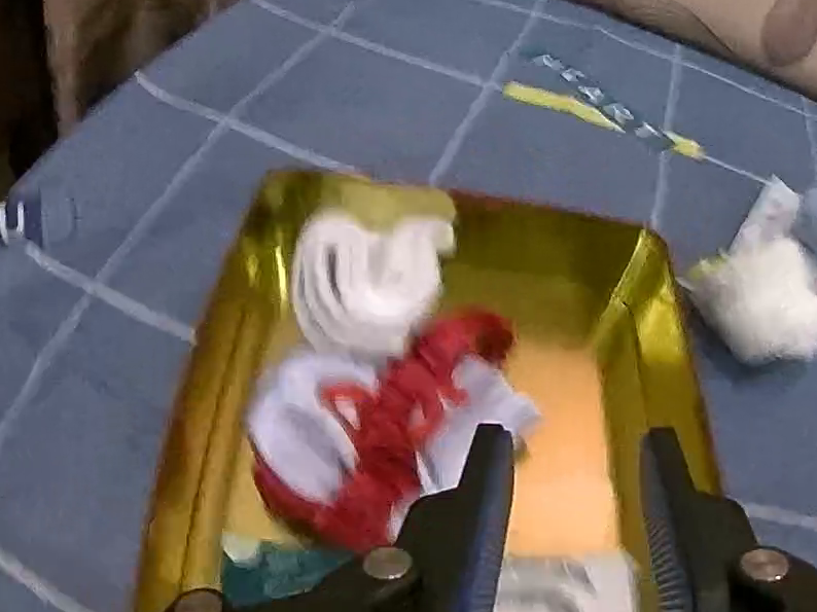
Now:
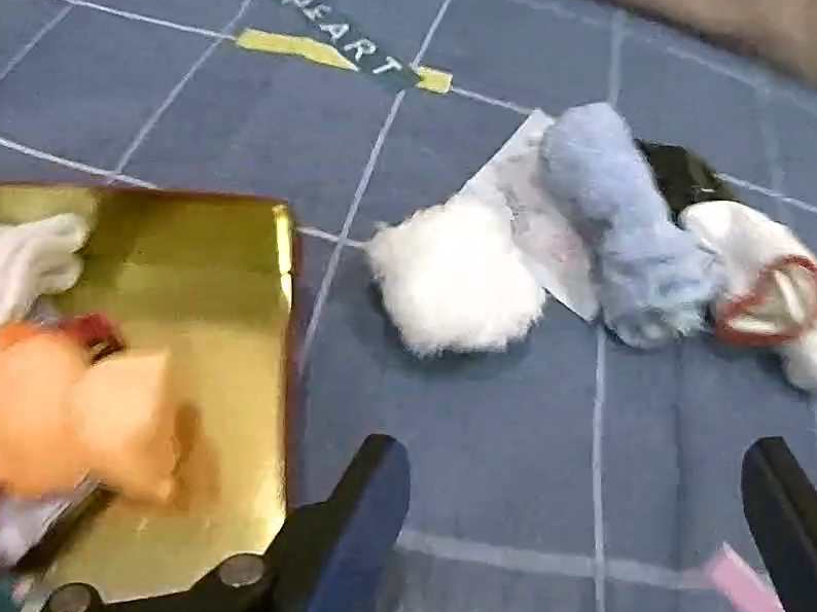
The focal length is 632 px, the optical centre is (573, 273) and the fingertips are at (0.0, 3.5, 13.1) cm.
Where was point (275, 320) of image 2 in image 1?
[615, 328]
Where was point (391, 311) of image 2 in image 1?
[724, 322]
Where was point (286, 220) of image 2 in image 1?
[649, 244]
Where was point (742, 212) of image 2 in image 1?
out of view
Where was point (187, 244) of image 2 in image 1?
[526, 256]
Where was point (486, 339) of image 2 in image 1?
[801, 350]
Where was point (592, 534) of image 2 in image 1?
out of view
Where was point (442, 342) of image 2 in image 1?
[774, 348]
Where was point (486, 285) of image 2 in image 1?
[799, 307]
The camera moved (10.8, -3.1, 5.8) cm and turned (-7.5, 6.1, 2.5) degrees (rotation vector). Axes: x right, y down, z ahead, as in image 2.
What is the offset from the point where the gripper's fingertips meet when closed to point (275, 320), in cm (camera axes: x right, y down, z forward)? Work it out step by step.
In image 1: (615, 328)
Lens distortion: too large to triangulate
Estimated depth ≈ 23.3 cm
Right of the camera ≈ -11.9 cm
Down from the camera ≈ 1.9 cm
Offset = (right, down, depth) − fingertips = (-11.9, 1.9, 23.3) − (0.0, 3.5, 13.1) = (-11.9, -1.6, 10.2) cm
Would the fingertips close on that exact spot? no
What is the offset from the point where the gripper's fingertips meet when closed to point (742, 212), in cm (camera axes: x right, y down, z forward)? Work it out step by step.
In image 1: out of view, so can't triangulate
Estimated depth ≈ 31.6 cm
Right of the camera ≈ 8.7 cm
Down from the camera ≈ -3.1 cm
Offset = (right, down, depth) − fingertips = (8.7, -3.1, 31.6) − (0.0, 3.5, 13.1) = (8.7, -6.6, 18.5) cm
Would the fingertips close on that exact spot? no
